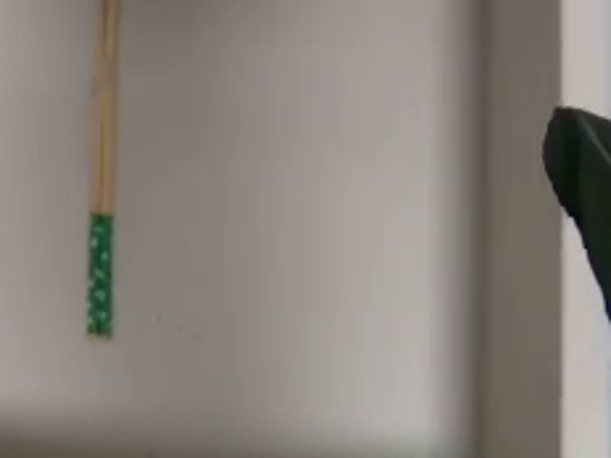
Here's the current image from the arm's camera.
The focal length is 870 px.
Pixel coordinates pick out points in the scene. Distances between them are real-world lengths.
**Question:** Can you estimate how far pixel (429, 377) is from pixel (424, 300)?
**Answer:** ~0.043 m.

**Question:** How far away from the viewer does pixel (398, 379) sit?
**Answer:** ~0.517 m.

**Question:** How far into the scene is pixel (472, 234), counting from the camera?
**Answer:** ~0.527 m.

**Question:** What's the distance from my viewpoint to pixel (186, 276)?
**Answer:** ~0.520 m.

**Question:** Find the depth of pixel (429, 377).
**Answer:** ~0.519 m.

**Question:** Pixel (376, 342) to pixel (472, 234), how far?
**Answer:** ~0.084 m.

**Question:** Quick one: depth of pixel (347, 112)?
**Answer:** ~0.517 m.

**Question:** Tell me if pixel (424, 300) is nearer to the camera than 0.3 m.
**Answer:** No.

